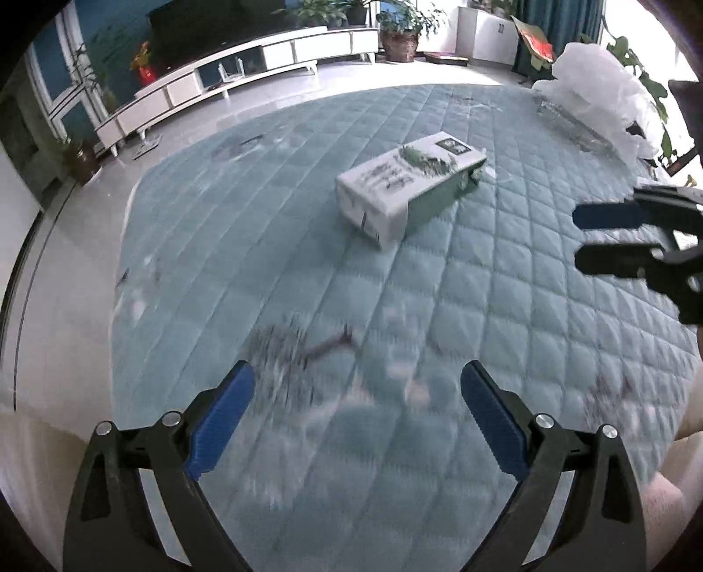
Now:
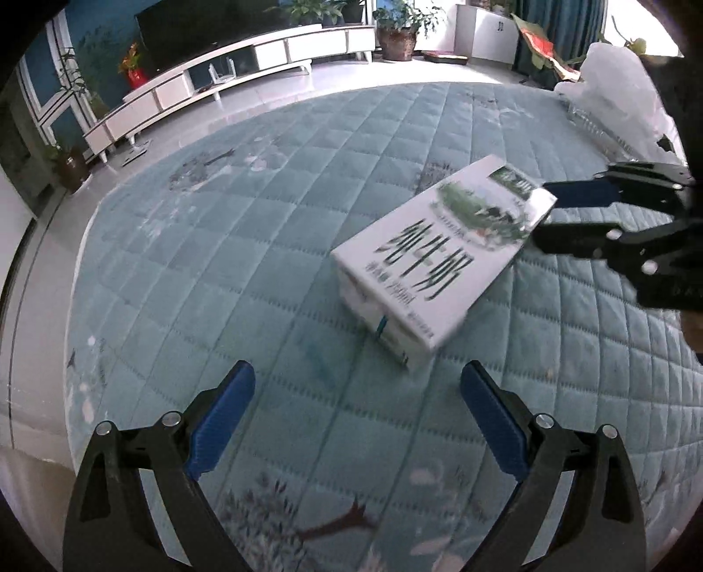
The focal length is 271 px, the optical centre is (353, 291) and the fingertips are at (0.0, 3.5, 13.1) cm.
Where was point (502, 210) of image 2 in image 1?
[439, 160]
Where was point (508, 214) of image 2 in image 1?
[442, 161]
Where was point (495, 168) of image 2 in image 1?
[442, 138]
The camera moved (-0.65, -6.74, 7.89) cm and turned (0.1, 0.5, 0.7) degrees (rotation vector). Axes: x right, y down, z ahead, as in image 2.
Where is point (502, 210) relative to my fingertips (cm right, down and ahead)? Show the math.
Same point in image 1: (439, 160)
Lens distortion: significant, but it mostly cancels in the depth
With the camera's turn undone = (439, 160) rotated by (-0.1, -0.5, -0.7) degrees = (435, 160)
Disparity in x = 435 - 502 = -67 px
Pixels from centre = 435 - 353 = 82 px
Depth = (focal length * move right - pixels from centre * move ahead) / disparity = (271 * (-0.65) - 82 * 7.89) / (-67) = (-176.15 - 646.98) / (-67) = -823.13 / (-67) = 12.3 cm
Right of the camera ≈ 7.9 cm
Down from the camera ≈ -4.3 cm
From the fingertips = (right, down, depth) - fingertips = (7.9, -4.3, 12.3) - (0.0, 3.5, 13.1) = (7.9, -7.8, -0.8) cm
Would closing now pinch that exact spot? no
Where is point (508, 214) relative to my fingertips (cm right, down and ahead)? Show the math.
Same point in image 1: (442, 161)
Lens distortion: too large to triangulate
Depth ≈ 11.3 cm
Right of the camera ≈ 7.6 cm
Down from the camera ≈ -3.8 cm
From the fingertips = (right, down, depth) - fingertips = (7.6, -3.8, 11.3) - (0.0, 3.5, 13.1) = (7.6, -7.3, -1.8) cm
Would closing now pinch that exact spot? no
